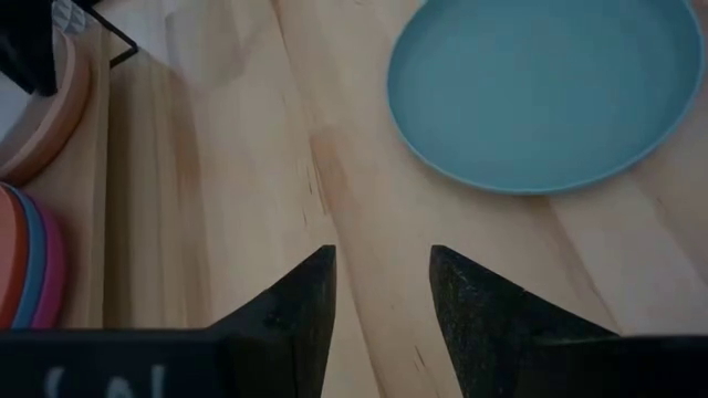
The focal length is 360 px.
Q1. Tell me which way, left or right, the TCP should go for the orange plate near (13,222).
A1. left

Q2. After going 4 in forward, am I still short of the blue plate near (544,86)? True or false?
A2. true

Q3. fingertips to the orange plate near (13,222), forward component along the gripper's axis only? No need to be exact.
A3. roughly 5 in

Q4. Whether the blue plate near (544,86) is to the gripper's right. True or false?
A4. true

